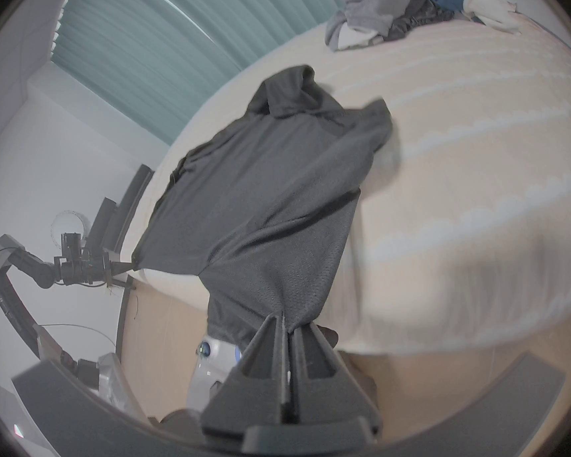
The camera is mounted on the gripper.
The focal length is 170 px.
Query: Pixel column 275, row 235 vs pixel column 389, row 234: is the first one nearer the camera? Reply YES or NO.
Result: NO
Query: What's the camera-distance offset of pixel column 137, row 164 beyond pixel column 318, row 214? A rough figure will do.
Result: 167 cm
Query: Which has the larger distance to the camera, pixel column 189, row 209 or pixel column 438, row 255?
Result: pixel column 189, row 209
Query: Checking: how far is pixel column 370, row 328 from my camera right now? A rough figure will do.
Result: 10 cm
